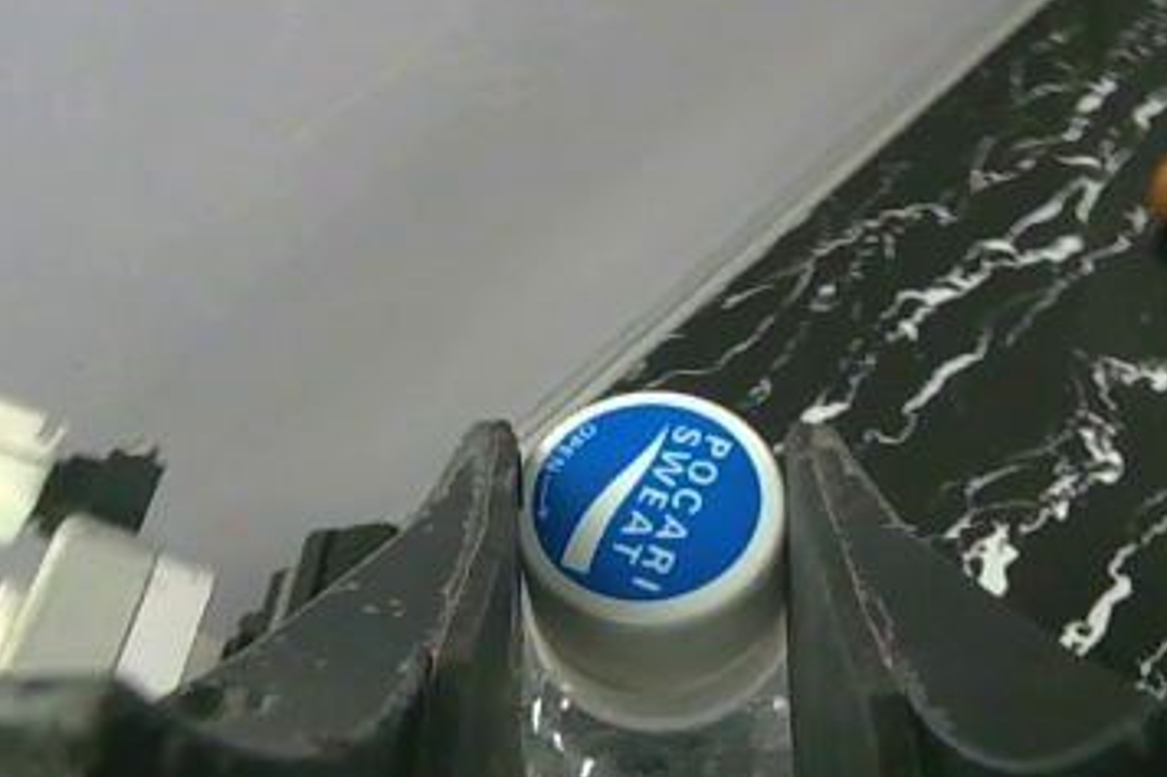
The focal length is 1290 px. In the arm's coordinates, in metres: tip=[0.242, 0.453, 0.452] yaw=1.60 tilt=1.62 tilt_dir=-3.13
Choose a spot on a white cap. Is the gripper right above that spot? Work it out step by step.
White cap: at (650, 490)
Going straight down, the gripper lands at: (666, 456)
Gap right in the image ≈ 0.002 m
Gap up in the image ≈ -0.011 m
Image right, in the arm's axes = (cos(yaw), sin(yaw)) = (cos(1.60), sin(1.60)) = (-0.029, 1.000)
Image up, in the arm's axes = (-sin(yaw), cos(yaw)) = (-1.000, -0.029)
Move = gap right × image right + gap up × image up = 0.002 × (-0.029, 1.000) + (-0.011) × (-1.000, -0.029) = (0.011, 0.002) m
New position = tip + move = (0.242, 0.453) + (0.011, 0.002) = (0.253, 0.455) m
Distance to move = √(0.011² + 0.002²) = 0.011 m
Lined up (within 0.02 m)? 0.011 < 0.02, so yes
